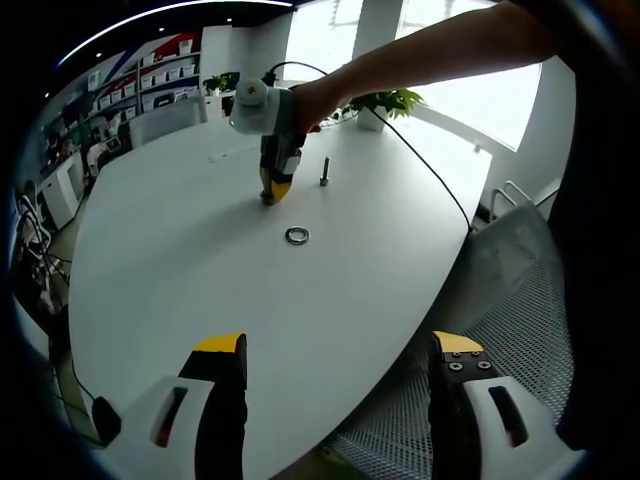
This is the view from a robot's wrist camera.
<question>which one closer to camera, the small upright bolt at (324, 177) or the single washer at (297, 235)?</question>
<answer>the single washer</answer>
<question>The spot at pixel (461, 298) — depth (mm)?</question>
<answer>257 millimeters</answer>
<question>Report the depth difference of the spot at pixel (488, 125) with respect to the spot at pixel (268, 197). I need it in mm.</question>
<answer>1139 millimeters</answer>
<question>Ranking the spot at pixel (477, 346) and the spot at pixel (259, 209) by distance from the camera, which comes out farther?</question>
<answer>the spot at pixel (259, 209)</answer>
<question>Is the spot at pixel (175, 210) in excess of 170 millimeters from the lens?</question>
<answer>yes</answer>
<question>I need to know: is the spot at pixel (343, 413) over 80 millimeters from the camera?</question>
<answer>yes</answer>
<question>Checking: how far is the spot at pixel (259, 209) from the small upright bolt at (324, 177) (mm)?</question>
<answer>149 millimeters</answer>
